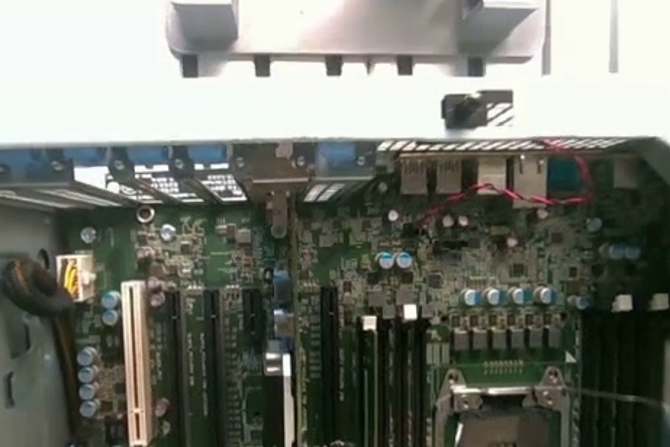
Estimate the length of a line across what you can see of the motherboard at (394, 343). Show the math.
Actual span ≈ 27.2 cm
Endpoints: (79, 354), (581, 337)
Span in the image = √((581 − 79)² + (354 − 337)²) = 502 px
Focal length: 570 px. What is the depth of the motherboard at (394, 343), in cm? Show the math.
Distance = focal length × actual span / span in the image = 570 × 27.2 / 502 = 30.9 cm
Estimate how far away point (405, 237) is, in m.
0.30
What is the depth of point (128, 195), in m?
0.25
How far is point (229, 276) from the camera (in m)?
0.30
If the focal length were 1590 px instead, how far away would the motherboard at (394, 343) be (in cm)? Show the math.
Distance = focal length × actual span / span in the image = 1590 × 27.2 / 502 = 86.2 cm
